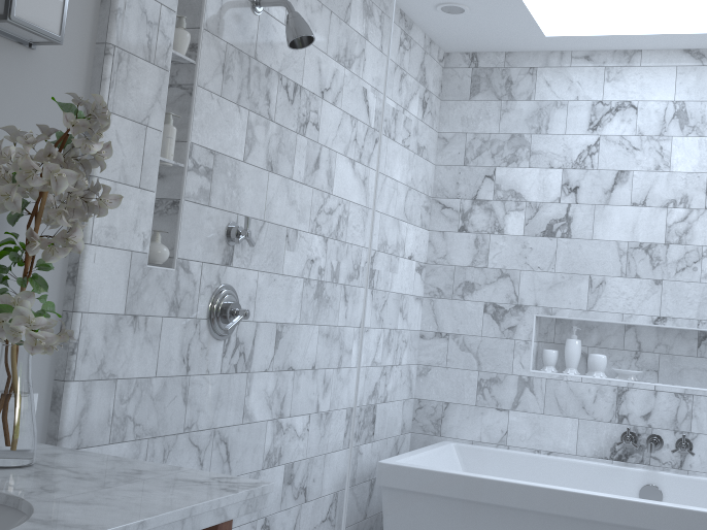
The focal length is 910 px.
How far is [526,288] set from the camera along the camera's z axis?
608 cm

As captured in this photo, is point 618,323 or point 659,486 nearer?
point 659,486

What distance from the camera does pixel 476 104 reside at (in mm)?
6858

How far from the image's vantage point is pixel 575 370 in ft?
18.9

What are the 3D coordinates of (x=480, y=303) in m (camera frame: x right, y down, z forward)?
(0.86, 0.26, 6.15)

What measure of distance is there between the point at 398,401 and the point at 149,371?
1692mm

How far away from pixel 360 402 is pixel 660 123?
2.91m

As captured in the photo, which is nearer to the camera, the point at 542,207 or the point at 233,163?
the point at 233,163

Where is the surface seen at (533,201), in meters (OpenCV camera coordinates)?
(1.27, -0.45, 6.36)

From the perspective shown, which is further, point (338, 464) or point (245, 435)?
point (338, 464)

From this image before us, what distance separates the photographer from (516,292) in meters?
6.09

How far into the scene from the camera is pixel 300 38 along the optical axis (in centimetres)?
593

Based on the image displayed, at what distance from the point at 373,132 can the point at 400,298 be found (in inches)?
46.2

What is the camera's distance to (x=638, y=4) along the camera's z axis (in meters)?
6.56

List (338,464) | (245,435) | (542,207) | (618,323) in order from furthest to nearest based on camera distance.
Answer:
(542,207) > (618,323) > (338,464) > (245,435)

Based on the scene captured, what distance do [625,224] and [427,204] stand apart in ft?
4.63

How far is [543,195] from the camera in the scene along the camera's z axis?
250 inches

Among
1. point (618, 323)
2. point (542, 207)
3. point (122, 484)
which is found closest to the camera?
point (122, 484)

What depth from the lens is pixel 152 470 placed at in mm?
1901

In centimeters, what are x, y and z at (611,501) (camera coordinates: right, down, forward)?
(131, 120, 460)

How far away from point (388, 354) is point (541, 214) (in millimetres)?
1483

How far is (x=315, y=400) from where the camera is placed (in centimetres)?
530

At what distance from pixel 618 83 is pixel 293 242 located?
2.77m
